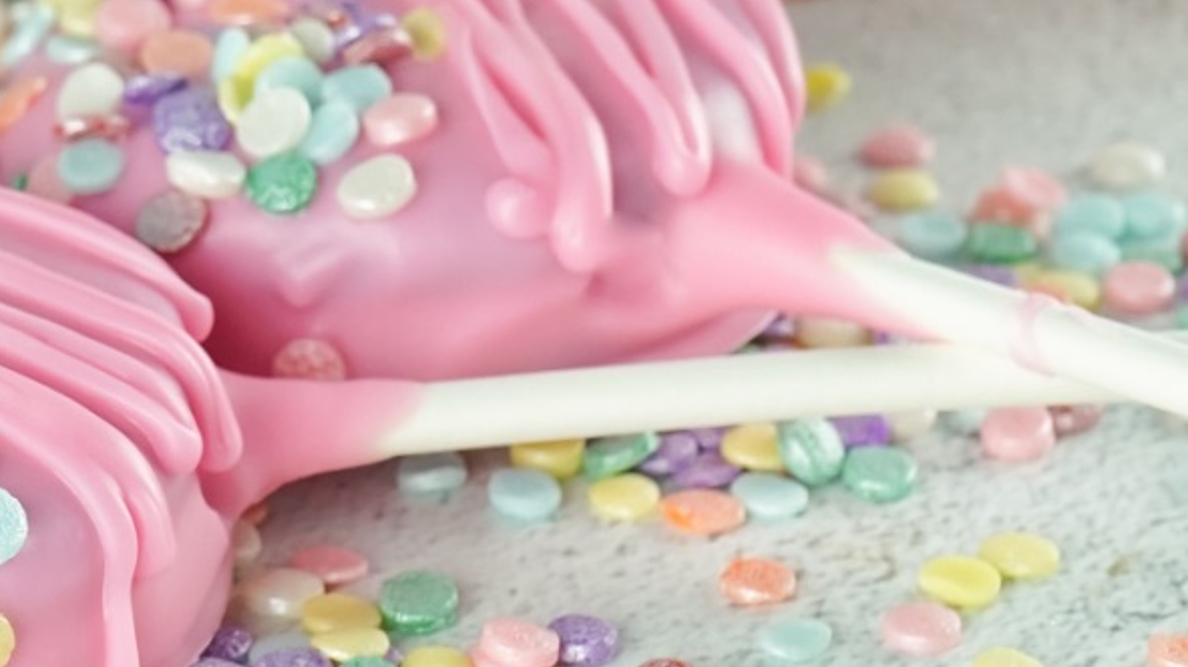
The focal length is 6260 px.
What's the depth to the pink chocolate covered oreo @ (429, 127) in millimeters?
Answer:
397 millimeters
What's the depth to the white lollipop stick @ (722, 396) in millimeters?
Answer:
392 millimeters
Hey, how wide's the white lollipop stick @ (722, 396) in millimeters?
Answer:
4 millimeters
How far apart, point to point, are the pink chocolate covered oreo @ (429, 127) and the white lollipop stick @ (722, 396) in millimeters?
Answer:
25 millimeters
